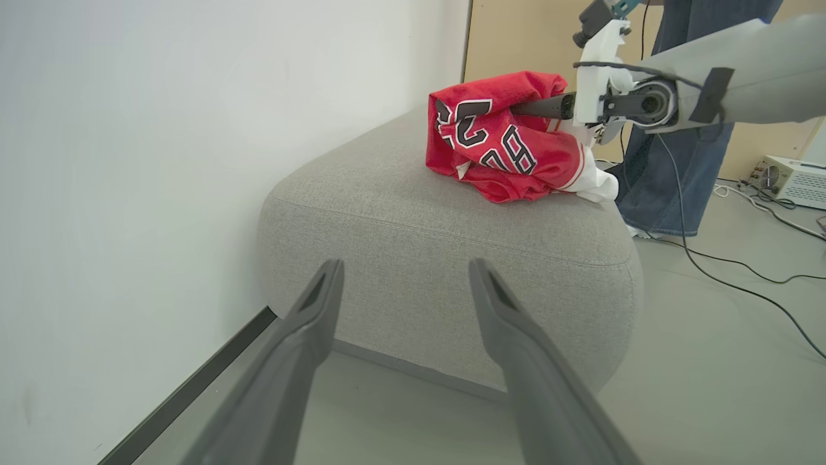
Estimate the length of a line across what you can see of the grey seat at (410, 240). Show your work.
Actual size ~ 52.2 cm
Edge pixels: (284, 178), (628, 349)
Size in pixels = sqrt((628 - 284)**2 + (349 - 178)**2) = 384 px
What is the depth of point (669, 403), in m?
0.558
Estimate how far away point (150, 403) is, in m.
0.450
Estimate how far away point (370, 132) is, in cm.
71.2
